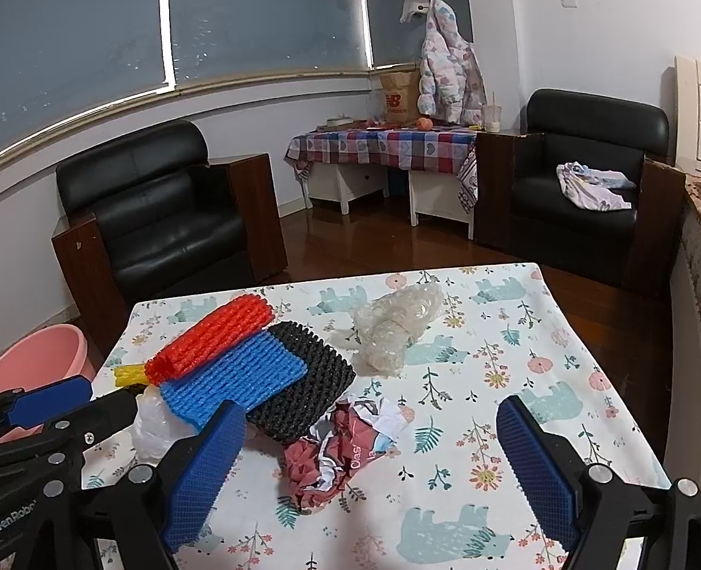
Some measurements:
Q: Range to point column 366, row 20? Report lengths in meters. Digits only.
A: 2.209
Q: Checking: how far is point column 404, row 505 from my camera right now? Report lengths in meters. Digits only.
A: 0.178
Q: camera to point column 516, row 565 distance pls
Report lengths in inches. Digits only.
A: 5.0
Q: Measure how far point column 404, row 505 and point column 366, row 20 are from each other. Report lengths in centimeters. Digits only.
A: 303.0
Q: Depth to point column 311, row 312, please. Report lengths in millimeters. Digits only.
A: 373
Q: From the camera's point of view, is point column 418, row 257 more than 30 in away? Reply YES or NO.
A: YES
